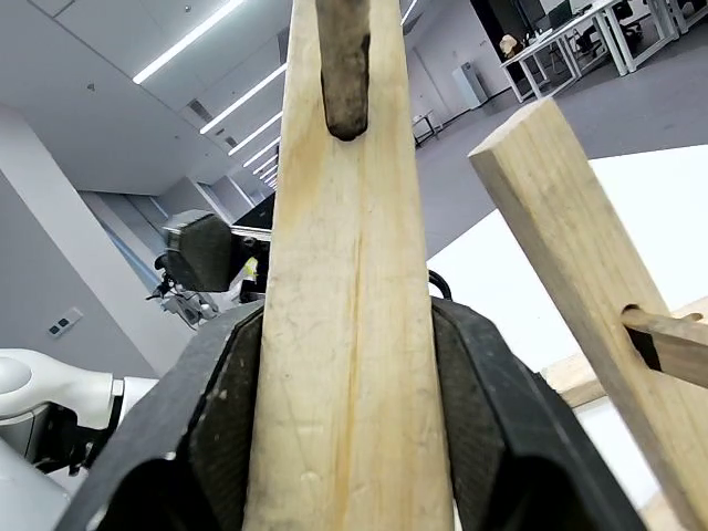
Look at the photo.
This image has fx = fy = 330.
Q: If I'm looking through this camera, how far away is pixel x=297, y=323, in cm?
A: 8.1 centimetres
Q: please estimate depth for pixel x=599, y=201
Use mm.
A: 110 millimetres
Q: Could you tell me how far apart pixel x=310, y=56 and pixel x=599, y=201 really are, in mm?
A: 104 millimetres
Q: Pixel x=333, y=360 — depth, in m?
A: 0.078 metres
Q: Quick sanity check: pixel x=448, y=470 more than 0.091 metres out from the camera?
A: nope
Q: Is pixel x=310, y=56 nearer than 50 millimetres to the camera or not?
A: nope
